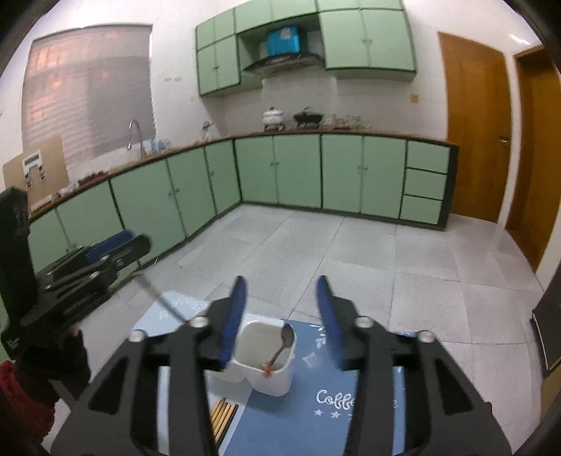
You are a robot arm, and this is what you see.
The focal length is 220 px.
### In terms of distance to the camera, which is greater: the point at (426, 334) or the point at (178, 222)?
the point at (178, 222)

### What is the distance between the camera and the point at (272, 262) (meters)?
approximately 1.45 m

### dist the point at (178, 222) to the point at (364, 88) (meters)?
approximately 2.19 m

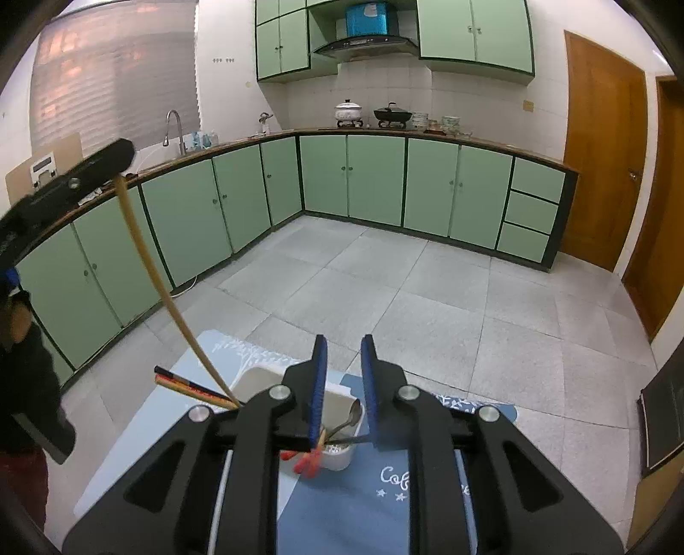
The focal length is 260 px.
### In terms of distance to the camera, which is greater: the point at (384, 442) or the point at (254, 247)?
the point at (254, 247)

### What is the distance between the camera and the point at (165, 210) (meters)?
approximately 1.20 m

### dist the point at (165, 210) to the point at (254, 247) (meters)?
approximately 0.80 m

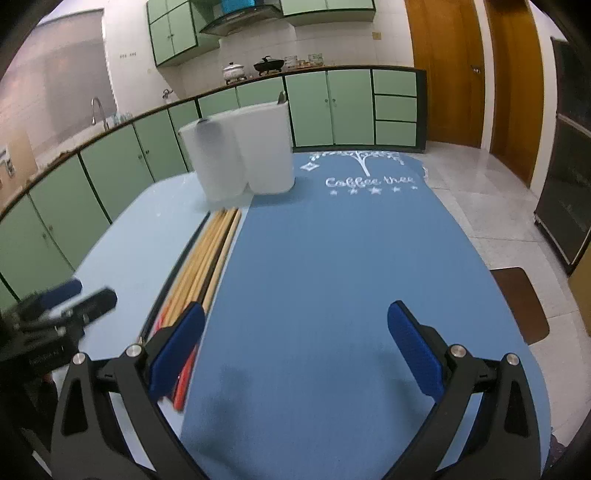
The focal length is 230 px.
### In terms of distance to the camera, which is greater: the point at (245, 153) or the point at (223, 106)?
the point at (223, 106)

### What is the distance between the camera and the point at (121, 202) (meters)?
approximately 1.22 m

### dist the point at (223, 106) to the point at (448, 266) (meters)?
approximately 2.28 m

